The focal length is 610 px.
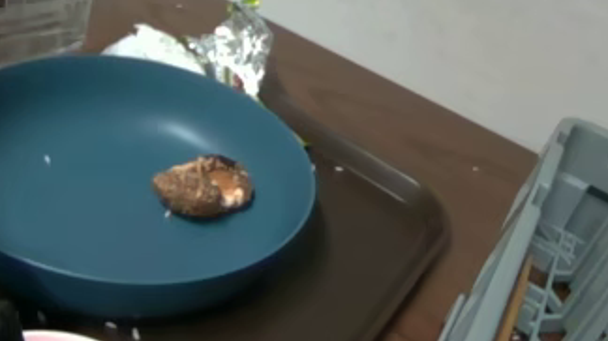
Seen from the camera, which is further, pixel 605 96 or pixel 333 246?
pixel 605 96

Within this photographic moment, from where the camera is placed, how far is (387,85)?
62.9cm

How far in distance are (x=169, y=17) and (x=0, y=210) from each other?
0.328 m

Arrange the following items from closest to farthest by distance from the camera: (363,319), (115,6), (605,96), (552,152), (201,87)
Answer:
(363,319) < (552,152) < (201,87) < (605,96) < (115,6)

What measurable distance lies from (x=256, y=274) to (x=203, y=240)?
6.3 cm

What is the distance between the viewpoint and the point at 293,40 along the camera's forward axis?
0.658 metres

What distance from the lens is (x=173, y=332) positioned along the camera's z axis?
0.996 ft

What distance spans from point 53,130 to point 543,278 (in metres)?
0.335

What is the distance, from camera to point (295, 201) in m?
0.358

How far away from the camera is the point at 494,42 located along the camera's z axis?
22.85 inches

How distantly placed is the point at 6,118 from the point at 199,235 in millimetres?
132

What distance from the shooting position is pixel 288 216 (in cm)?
35.5

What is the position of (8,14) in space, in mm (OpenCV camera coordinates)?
(-200, -107, 414)

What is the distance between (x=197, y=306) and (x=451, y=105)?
41.0 centimetres

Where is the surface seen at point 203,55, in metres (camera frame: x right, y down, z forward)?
(-0.079, -0.092, 0.485)

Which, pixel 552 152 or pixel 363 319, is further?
pixel 552 152

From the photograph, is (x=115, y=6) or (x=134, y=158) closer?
(x=134, y=158)

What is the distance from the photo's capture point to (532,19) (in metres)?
0.557

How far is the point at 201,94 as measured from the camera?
0.413m

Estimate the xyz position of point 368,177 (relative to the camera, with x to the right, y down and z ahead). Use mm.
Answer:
(50, 4, 467)

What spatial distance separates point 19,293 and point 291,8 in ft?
1.526

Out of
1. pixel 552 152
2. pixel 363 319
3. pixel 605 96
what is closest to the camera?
pixel 363 319

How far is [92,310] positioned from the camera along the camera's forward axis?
27.6 centimetres
